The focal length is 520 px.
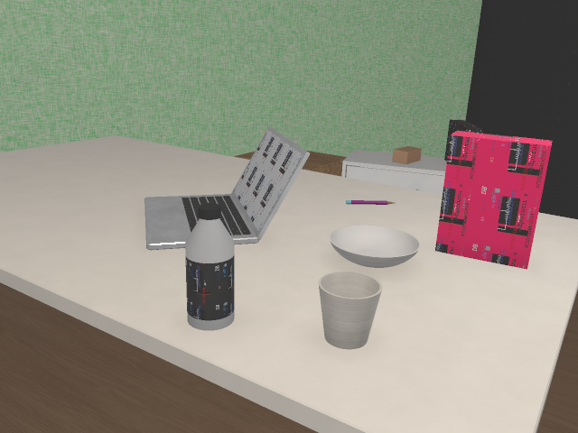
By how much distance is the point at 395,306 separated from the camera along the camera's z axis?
2.519 ft

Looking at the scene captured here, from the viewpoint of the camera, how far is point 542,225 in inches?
45.20

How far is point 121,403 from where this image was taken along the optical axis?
1964 millimetres

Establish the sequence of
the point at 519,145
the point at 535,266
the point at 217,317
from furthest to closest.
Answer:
the point at 535,266 > the point at 519,145 > the point at 217,317

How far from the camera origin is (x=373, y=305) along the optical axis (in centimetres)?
63.6

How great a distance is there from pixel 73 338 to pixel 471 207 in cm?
202.5

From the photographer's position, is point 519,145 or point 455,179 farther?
point 455,179

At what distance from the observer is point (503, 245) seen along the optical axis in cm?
92.2

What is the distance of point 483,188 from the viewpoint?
2.991 ft

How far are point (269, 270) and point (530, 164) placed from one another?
46.9 cm

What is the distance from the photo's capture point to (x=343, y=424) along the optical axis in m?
0.53

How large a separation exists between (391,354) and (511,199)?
16.06 inches

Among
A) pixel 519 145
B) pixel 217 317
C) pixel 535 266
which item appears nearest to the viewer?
pixel 217 317

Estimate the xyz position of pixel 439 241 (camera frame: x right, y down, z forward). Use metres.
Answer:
(0.281, 0.046, 0.973)

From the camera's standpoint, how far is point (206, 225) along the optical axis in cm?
65.8

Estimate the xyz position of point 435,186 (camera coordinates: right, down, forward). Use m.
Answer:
(0.584, -0.120, 2.073)

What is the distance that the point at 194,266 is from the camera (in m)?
0.66

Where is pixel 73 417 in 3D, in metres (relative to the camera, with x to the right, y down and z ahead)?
(-0.774, 0.722, 1.886)

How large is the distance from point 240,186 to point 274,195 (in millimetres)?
233

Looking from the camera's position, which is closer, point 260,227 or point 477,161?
point 477,161

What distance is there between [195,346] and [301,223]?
0.50m

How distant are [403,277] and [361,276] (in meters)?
0.20
